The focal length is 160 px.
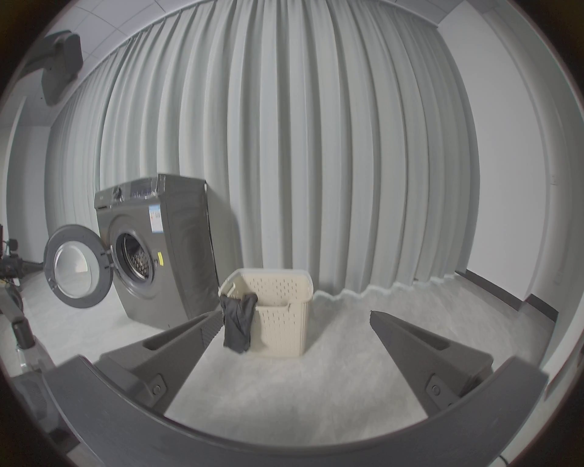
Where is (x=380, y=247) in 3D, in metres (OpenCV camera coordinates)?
(0.623, 0.099, 1.035)

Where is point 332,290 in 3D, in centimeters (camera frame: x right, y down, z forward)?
(28.5, 41.5, 108.1)

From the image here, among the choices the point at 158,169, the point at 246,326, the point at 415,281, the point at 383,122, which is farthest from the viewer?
the point at 415,281

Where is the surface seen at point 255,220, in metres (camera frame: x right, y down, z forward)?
(-0.237, -0.081, 1.007)

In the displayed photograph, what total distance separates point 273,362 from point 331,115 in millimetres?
1362

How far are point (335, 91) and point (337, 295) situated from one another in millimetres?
1386

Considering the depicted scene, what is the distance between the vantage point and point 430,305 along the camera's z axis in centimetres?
84.7

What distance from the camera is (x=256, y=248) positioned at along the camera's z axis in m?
1.045

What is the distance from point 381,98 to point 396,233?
3.047 feet

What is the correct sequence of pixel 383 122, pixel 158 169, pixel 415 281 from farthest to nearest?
1. pixel 415 281
2. pixel 158 169
3. pixel 383 122

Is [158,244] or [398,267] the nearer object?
[158,244]

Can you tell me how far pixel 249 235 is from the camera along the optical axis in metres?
0.996

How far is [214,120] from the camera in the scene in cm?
80.8

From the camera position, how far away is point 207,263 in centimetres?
91.0

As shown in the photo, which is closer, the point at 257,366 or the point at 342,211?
the point at 257,366

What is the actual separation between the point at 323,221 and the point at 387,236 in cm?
47.4

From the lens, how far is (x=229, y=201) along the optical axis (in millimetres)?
988

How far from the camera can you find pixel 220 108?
80.9 centimetres

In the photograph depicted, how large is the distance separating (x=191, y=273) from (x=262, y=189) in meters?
0.638

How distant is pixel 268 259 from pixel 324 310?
0.502 meters

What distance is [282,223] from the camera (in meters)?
0.955

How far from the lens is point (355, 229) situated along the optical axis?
1.005m
